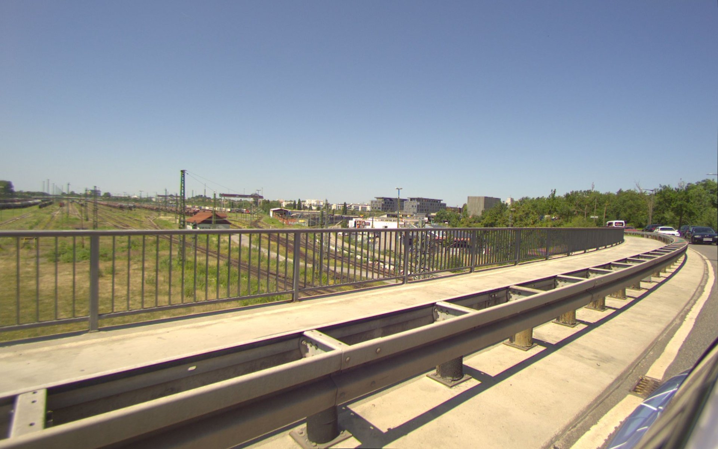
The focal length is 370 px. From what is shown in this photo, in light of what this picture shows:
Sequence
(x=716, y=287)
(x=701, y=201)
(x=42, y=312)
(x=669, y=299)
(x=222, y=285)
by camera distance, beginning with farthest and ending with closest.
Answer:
1. (x=701, y=201)
2. (x=222, y=285)
3. (x=42, y=312)
4. (x=716, y=287)
5. (x=669, y=299)

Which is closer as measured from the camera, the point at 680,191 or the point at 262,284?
the point at 262,284

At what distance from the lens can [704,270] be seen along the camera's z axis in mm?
11144

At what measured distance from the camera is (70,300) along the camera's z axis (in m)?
35.3

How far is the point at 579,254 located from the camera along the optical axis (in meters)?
13.5

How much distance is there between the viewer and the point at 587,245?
48.9 feet

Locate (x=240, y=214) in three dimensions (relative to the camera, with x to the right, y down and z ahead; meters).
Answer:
(-18.49, -0.94, 60.45)

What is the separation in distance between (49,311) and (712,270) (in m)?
42.6

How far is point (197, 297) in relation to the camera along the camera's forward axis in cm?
3760

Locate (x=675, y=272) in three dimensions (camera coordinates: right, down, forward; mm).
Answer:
(8688, 1363, 10035)

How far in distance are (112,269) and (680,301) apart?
2188 inches

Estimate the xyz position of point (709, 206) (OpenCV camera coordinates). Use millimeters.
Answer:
(61733, -2332, 64488)

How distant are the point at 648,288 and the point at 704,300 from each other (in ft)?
2.73

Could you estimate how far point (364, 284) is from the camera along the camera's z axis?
49228mm

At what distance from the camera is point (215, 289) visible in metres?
39.9

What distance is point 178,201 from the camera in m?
54.6

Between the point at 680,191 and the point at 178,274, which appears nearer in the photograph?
the point at 178,274

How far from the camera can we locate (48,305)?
110 feet

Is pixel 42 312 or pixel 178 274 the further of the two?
pixel 178 274

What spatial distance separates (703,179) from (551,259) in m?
96.0

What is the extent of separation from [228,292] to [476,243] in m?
34.3

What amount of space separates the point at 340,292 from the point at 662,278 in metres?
37.9

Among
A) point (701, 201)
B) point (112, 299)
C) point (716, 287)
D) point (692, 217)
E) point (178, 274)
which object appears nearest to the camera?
point (716, 287)
